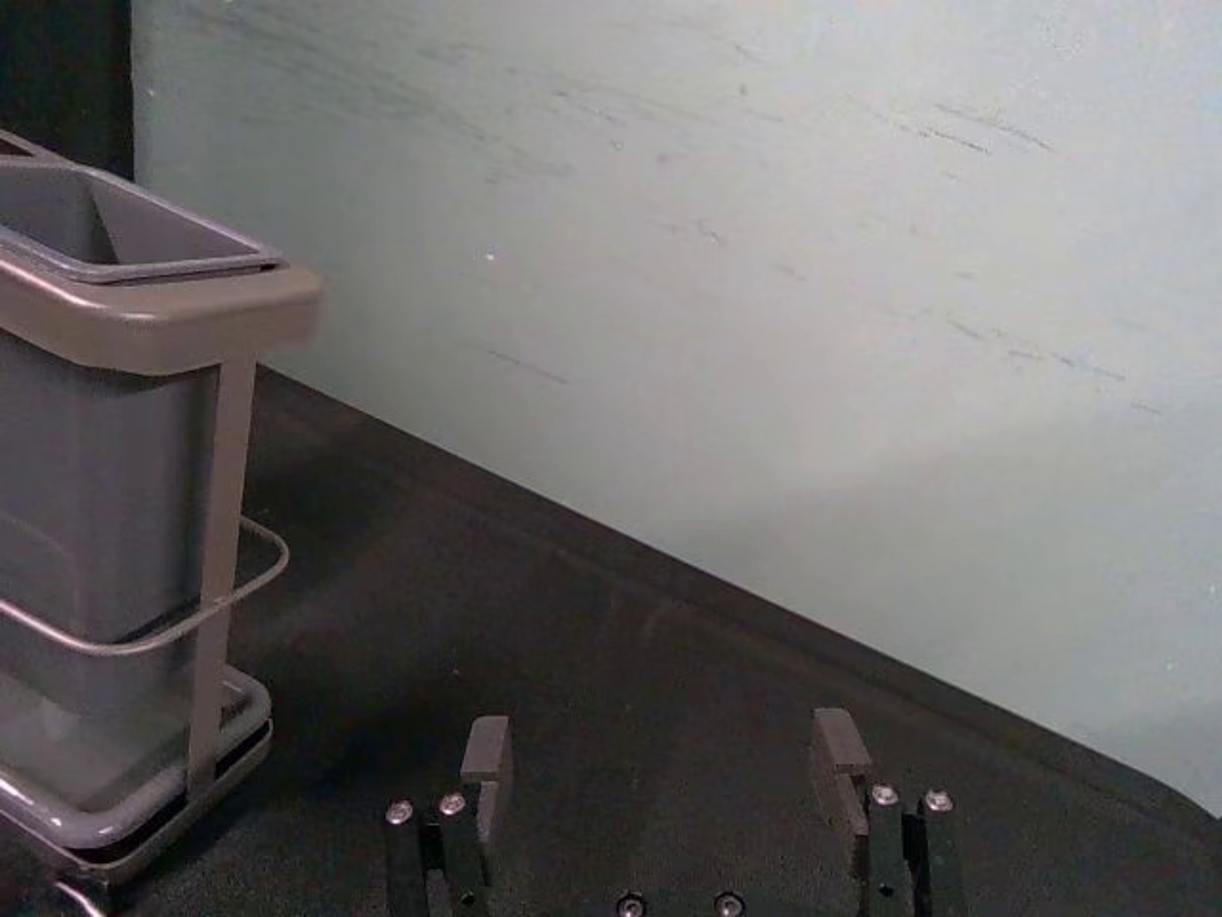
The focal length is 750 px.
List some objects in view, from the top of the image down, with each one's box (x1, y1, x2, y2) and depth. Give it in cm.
- beige metal rolling cart: [0, 134, 321, 883]; 12.6 cm
- gray plastic bin: [0, 136, 321, 716]; 12.6 cm

